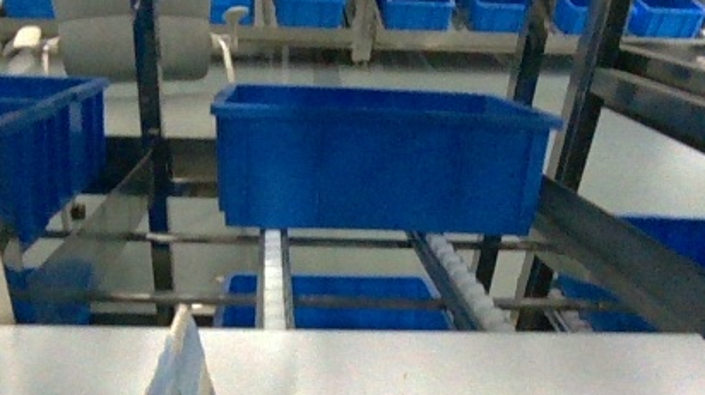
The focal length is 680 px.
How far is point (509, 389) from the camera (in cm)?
49.9
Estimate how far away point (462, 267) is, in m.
0.846
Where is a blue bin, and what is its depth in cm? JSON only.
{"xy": [312, 158], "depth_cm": 90.8}
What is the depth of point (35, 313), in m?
0.602
